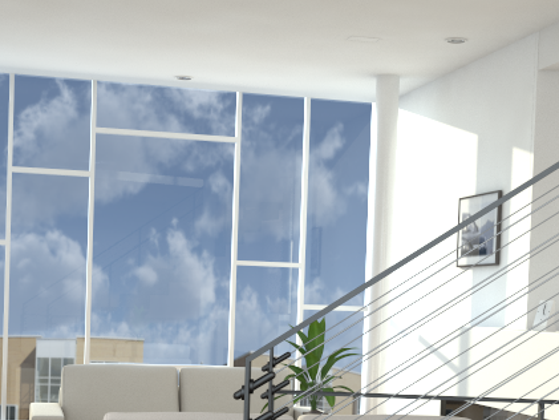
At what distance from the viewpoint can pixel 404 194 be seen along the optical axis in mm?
8149

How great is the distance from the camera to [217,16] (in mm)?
6258

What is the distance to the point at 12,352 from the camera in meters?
7.93

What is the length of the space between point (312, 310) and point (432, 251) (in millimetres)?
1245

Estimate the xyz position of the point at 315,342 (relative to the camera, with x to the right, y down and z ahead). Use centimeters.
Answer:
(16, 59, 520)

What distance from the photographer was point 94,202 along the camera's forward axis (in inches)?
320

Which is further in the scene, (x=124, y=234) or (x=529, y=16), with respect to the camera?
(x=124, y=234)

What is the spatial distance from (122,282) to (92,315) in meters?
0.31

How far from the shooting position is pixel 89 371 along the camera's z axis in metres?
6.34

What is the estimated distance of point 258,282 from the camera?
837cm

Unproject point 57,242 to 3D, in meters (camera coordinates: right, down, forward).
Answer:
(-1.51, 0.22, 8.05)

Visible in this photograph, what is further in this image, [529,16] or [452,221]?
[452,221]

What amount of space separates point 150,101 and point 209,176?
2.11ft

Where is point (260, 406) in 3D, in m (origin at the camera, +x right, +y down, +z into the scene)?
(-0.10, 1.08, 6.43)

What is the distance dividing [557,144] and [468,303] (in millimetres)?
1182

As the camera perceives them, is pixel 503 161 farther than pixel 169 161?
No

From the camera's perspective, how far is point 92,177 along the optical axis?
8117mm

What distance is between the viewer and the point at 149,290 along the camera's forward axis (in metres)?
8.18

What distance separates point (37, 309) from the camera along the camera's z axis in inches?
315

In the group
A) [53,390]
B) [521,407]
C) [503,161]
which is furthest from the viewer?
[53,390]

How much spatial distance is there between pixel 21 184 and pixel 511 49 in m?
3.40

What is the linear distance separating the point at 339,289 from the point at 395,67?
6.13 ft

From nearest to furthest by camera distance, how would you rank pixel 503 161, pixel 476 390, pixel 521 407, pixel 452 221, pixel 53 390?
pixel 521 407, pixel 476 390, pixel 503 161, pixel 452 221, pixel 53 390
